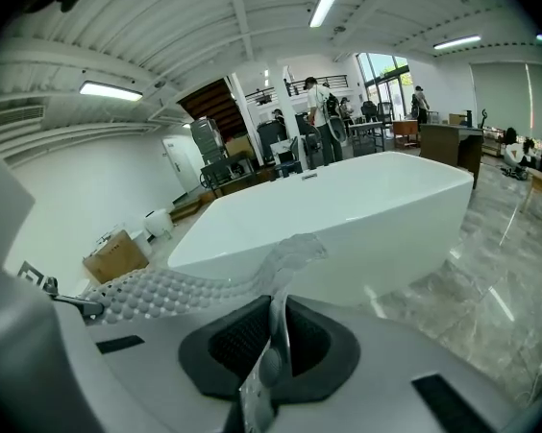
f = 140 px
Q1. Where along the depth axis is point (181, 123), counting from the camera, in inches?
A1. 146.6 in

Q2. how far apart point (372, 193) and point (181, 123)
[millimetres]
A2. 5312 mm

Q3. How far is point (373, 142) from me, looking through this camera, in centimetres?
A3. 300.3 cm

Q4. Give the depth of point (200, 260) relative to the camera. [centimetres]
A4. 45.5 cm

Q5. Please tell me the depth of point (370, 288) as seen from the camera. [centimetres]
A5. 56.1 cm

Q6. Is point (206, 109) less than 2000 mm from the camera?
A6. no

